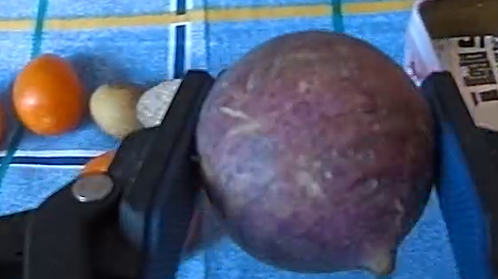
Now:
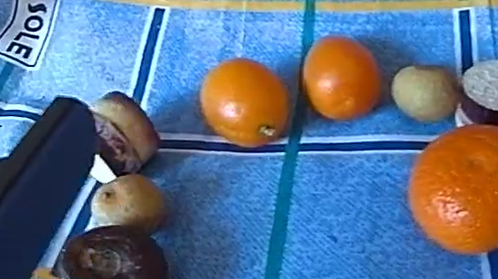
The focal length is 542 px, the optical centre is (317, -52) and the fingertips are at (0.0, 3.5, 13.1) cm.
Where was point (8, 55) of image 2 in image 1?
out of view
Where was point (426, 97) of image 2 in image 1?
[114, 114]
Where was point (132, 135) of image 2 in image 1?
out of view
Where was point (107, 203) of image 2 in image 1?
out of view
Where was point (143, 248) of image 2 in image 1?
out of view
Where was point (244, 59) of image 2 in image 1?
out of view
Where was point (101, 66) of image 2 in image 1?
out of view
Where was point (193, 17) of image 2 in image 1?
out of view
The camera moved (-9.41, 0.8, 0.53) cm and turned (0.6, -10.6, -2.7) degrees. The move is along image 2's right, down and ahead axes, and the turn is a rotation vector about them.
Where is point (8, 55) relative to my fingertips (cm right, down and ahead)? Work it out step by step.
Match in image 1: out of view, so can't triangulate
Estimated depth ≈ 25.1 cm
Right of the camera ≈ -16.5 cm
Down from the camera ≈ 5.7 cm
From the fingertips = (right, down, depth) − fingertips = (-16.5, 5.7, 25.1) − (0.0, 3.5, 13.1) = (-16.5, 2.2, 12.0) cm
Between the fingers? no
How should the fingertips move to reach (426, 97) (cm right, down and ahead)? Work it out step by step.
Match in image 1: (114, 114)
Lens distortion: too large to triangulate
Estimated depth ≈ 21.4 cm
Right of the camera ≈ 4.5 cm
Down from the camera ≈ 6.1 cm
From the fingertips = (right, down, depth) − fingertips = (4.5, 6.1, 21.4) − (0.0, 3.5, 13.1) = (4.5, 2.6, 8.3) cm
Between the fingers? no
